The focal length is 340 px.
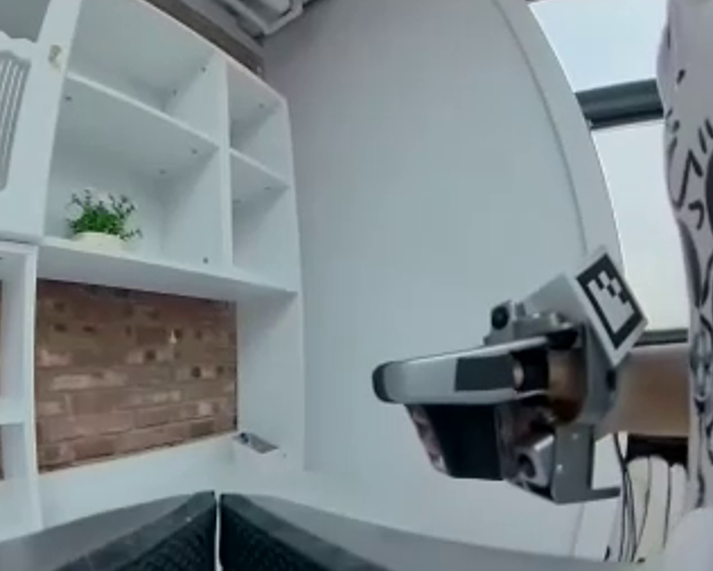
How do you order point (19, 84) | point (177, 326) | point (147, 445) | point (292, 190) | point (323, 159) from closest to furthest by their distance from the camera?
1. point (19, 84)
2. point (147, 445)
3. point (177, 326)
4. point (292, 190)
5. point (323, 159)

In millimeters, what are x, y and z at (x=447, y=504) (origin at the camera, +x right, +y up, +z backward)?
(343, -688, -1045)

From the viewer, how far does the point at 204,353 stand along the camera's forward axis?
978mm

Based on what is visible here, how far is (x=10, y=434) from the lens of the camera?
324mm

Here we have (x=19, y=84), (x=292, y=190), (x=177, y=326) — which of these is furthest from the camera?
(x=292, y=190)

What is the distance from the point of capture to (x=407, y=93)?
1.289 m

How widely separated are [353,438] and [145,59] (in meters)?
1.394

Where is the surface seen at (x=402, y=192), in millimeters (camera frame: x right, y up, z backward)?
(169, 322, -1260)

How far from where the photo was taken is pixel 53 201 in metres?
0.534

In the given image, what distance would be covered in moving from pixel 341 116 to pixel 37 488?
5.023ft

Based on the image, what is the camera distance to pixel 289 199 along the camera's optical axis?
40.19 inches

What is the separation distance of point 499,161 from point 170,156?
99.4cm

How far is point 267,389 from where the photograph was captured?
0.974 metres

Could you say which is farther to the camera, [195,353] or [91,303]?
[195,353]

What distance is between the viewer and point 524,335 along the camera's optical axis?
0.842 ft

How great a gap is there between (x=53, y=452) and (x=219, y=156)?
0.818 meters

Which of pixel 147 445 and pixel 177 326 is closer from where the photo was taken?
pixel 147 445

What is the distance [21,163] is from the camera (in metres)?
0.311

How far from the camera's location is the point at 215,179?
75.0cm

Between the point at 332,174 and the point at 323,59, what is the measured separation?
584mm

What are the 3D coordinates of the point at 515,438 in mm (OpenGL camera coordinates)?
(119, -103, -239)

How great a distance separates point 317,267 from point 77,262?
94.7cm

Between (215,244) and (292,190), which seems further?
(292,190)
